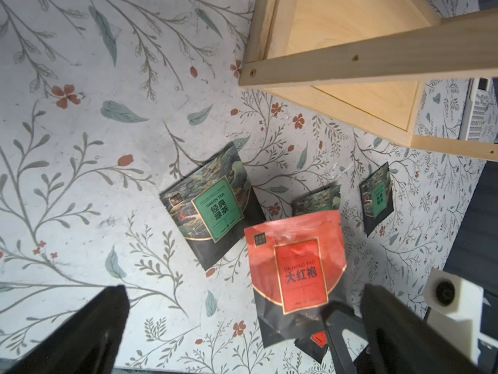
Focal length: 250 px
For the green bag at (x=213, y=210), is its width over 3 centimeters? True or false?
true

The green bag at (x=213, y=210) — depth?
22.9 centimeters from the camera.

